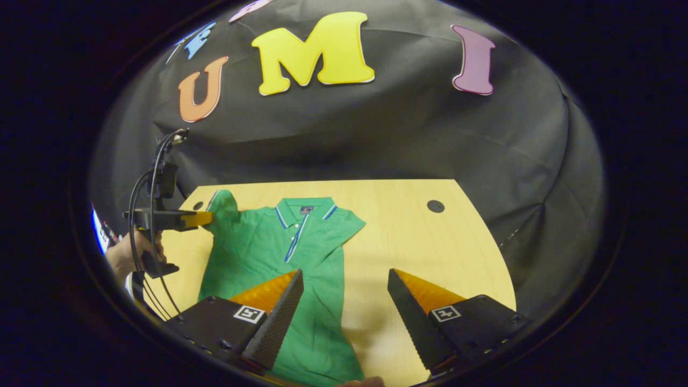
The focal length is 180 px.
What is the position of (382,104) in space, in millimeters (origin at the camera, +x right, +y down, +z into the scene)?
(101, -287, 398)

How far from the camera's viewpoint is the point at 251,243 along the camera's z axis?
1.205ft

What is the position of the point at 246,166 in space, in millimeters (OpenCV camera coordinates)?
(-400, -143, 614)

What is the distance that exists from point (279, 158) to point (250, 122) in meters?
0.186

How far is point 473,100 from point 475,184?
33.5 centimetres

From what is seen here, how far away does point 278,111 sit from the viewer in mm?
437

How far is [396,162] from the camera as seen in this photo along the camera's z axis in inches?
21.29

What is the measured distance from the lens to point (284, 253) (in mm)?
350

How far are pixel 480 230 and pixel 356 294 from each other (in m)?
0.377

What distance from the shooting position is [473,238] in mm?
348

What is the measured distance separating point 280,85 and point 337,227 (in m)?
0.480

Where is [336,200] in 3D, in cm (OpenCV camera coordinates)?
(-2.6, 0.8, 50.2)

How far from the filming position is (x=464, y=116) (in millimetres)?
366

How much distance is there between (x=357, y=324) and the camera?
22.4 cm

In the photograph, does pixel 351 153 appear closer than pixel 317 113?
No

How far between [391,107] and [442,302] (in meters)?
0.486

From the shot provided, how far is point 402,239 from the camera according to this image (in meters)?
0.375

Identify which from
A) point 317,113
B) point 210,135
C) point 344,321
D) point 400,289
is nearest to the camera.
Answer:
point 400,289

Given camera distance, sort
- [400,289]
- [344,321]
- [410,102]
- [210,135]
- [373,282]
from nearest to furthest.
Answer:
1. [400,289]
2. [344,321]
3. [373,282]
4. [410,102]
5. [210,135]

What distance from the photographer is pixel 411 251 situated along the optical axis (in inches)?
13.62

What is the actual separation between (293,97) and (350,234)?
17.85 inches

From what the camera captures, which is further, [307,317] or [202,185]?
[202,185]

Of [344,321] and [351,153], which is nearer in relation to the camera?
[344,321]
